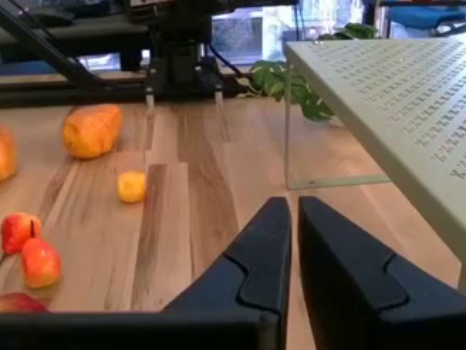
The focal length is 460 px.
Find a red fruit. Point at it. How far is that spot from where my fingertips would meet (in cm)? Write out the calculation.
Where the fingertips would meet: pixel (299, 213), depth ≈ 10.9 cm
Red fruit: pixel (39, 253), depth ≈ 33.9 cm
Ahead = object depth − fingertip depth = 33.9 − 10.9 = 23.0 cm
Right of the fingertips ≈ -17.1 cm
Down from the fingertips ≈ 7.0 cm
Straight-line distance = √(ahead² + right² + down²) = √(23.0² + (-17.1)² + 7.0²) = 29.5 cm
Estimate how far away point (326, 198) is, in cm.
46.5
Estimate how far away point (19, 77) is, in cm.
82.7
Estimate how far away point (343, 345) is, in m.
0.071
